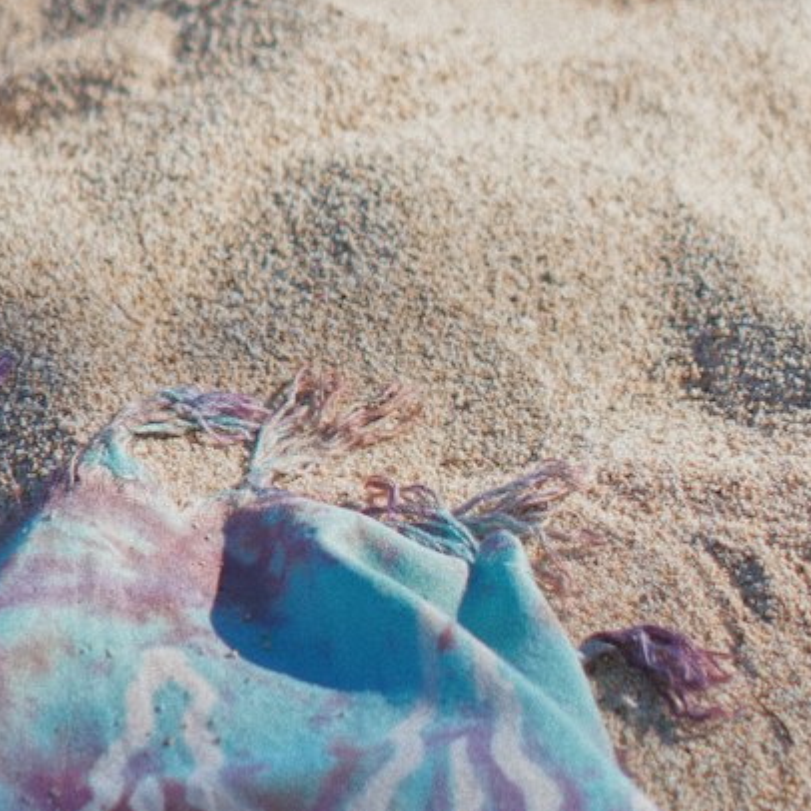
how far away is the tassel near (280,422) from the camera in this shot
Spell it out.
eighty centimetres
